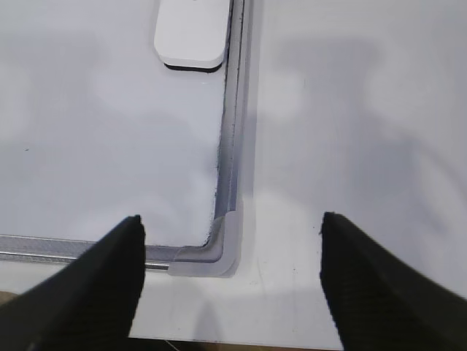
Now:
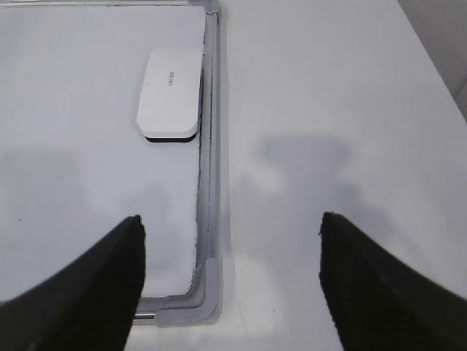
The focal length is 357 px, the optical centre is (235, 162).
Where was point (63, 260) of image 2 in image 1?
[76, 198]
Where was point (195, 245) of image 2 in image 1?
[214, 194]
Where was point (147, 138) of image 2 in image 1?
[166, 64]
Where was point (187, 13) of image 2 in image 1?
out of view
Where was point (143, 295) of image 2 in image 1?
[158, 245]
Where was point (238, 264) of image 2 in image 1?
[259, 217]
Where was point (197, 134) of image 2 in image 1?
[223, 64]
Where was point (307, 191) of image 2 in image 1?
[344, 140]
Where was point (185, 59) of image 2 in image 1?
out of view
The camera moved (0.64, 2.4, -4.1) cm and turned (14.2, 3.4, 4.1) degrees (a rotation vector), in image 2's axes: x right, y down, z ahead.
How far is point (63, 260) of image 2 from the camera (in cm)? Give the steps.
Same point in image 1: (76, 198)
Lens distortion: small
With the camera's turn undone = (76, 198) rotated by (-14.2, -3.4, -4.1) degrees = (45, 308)
Disparity in y = 308 - 260 = 48 px
Pixels from centre = 308 - 162 = 146 px
Depth = (focal length * move down - pixels from centre * move ahead) / disparity = (357 * 2.4 - 146 * (-4.1)) / 48 = (856.8 - (-598.6)) / 48 = 1455.4 / 48 = 30.3 cm
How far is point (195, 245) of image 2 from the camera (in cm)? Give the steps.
Same point in image 1: (214, 194)
Lens distortion: small
With the camera's turn undone = (214, 194) rotated by (-14.2, -3.4, -4.1) degrees = (197, 290)
Disparity in y = 290 - 245 = 45 px
Pixels from centre = 290 - 162 = 128 px
Depth = (focal length * move down - pixels from centre * move ahead) / disparity = (357 * 2.4 - 128 * (-4.1)) / 45 = (856.8 - (-524.8)) / 45 = 1381.6 / 45 = 30.7 cm
